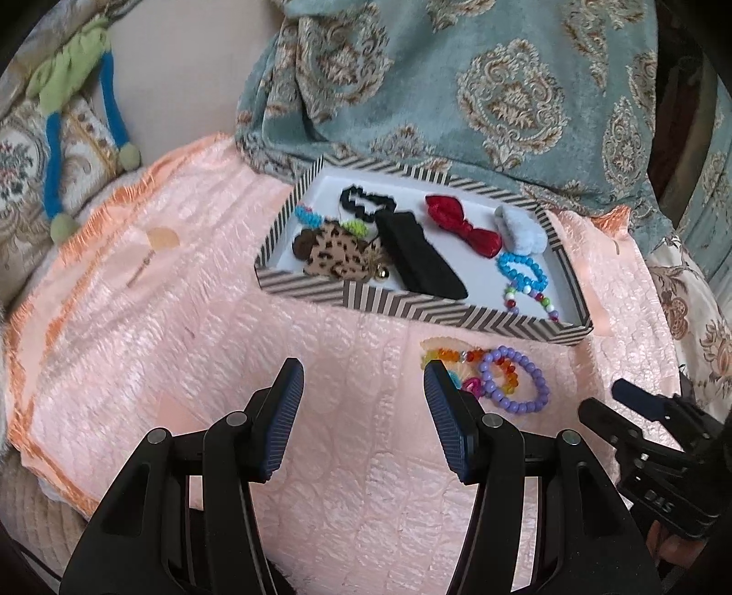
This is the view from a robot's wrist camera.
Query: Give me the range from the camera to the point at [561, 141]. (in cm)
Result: 35.2 cm
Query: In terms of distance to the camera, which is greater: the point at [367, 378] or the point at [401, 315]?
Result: the point at [401, 315]
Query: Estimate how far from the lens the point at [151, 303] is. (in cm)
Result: 20.1 cm
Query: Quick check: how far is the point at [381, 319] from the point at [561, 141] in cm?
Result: 46.7 cm
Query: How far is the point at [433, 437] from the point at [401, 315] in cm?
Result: 10.5 cm
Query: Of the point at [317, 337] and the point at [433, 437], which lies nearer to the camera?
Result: the point at [433, 437]
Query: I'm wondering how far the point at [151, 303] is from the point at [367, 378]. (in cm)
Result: 20.0 cm
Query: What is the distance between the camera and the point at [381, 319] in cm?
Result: 24.0 cm
